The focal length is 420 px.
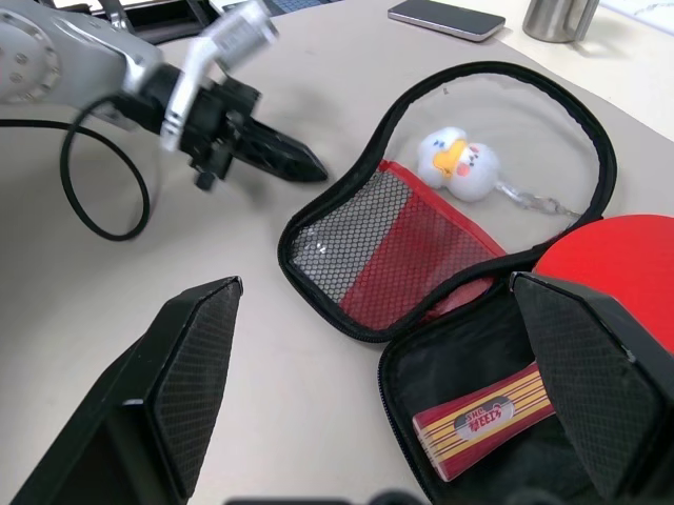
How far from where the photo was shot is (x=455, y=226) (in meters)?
0.303

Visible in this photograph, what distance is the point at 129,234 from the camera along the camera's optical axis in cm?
31.3

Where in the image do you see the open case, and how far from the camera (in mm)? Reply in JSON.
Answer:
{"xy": [442, 263], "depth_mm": 289}

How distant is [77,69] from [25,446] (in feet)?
0.760

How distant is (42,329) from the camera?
27.2 cm

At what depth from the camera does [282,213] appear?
334 mm

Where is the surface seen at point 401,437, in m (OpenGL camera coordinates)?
(0.037, -0.097, -0.215)

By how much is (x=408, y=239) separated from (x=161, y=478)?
10.05 inches

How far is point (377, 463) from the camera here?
0.716 feet

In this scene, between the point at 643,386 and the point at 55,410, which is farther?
the point at 55,410

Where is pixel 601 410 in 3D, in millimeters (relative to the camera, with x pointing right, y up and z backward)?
(46, -27, -70)

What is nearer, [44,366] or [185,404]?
[185,404]

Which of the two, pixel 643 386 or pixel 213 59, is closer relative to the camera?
pixel 643 386

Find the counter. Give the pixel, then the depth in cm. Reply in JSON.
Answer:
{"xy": [316, 389], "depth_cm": 24.3}

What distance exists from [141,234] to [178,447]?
281mm

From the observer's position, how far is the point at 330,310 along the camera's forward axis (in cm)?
26.9

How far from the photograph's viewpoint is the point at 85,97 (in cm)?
28.6

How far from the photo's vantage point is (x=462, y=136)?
1.053 feet

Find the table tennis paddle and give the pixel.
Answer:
(623, 265)

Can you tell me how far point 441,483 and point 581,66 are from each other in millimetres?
516
